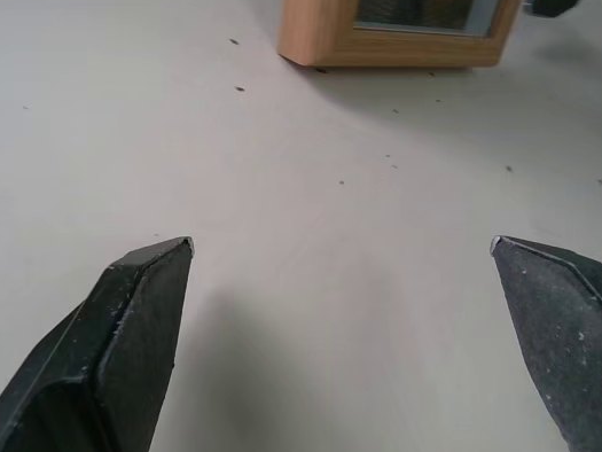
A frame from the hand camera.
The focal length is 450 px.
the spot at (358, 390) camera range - 12.5 centimetres
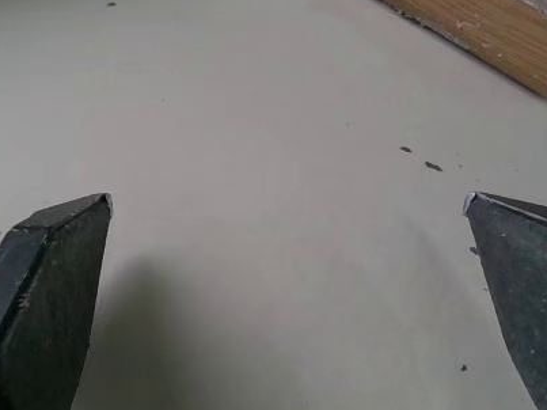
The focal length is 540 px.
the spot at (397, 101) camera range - 17.6 centimetres
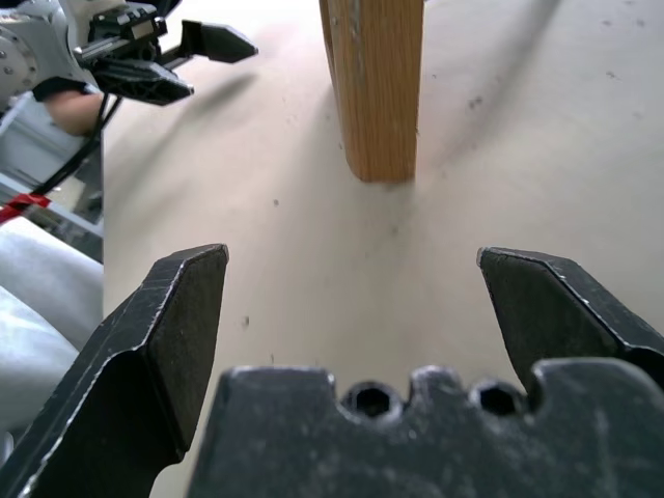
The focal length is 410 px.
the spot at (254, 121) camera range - 28.9 centimetres
